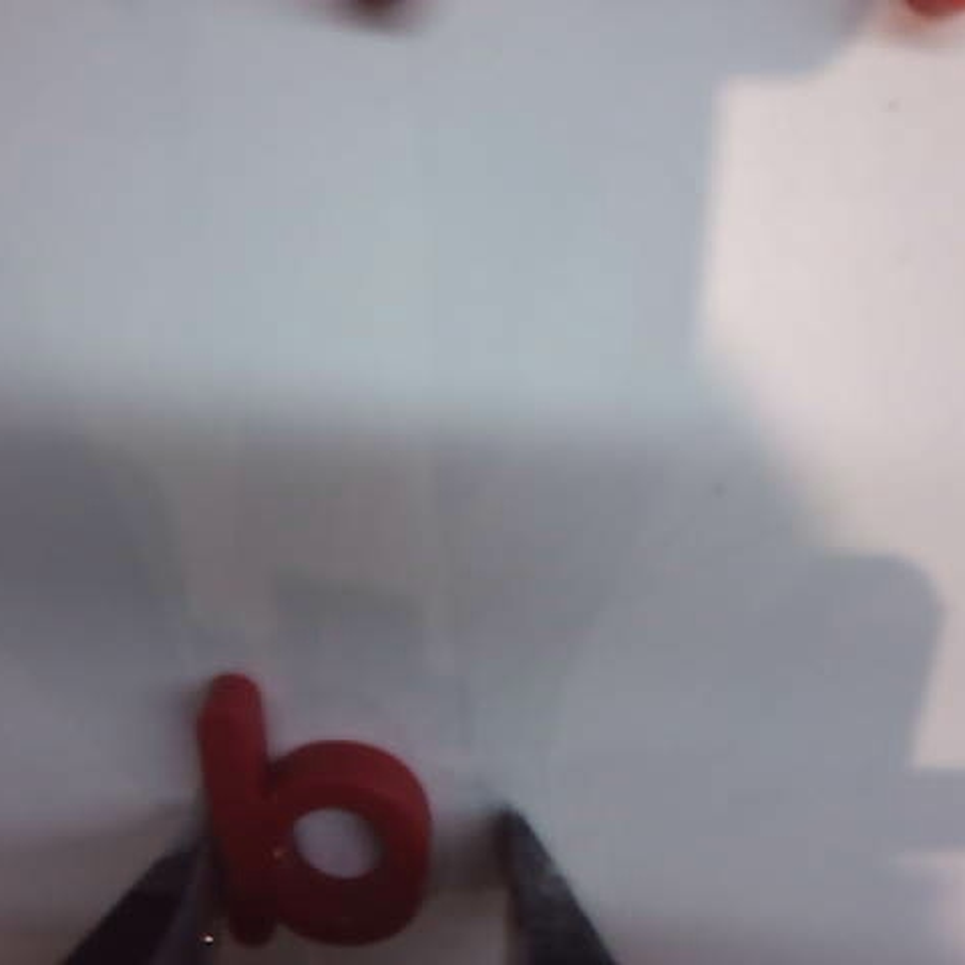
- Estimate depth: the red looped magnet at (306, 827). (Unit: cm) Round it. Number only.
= 9
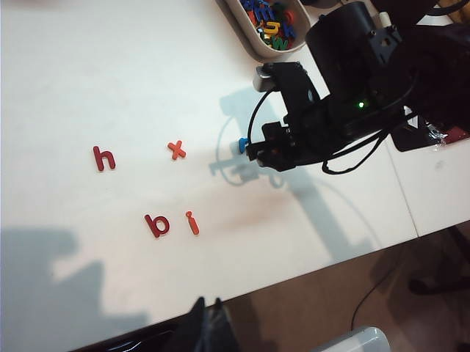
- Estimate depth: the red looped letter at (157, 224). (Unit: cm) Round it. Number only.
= 43
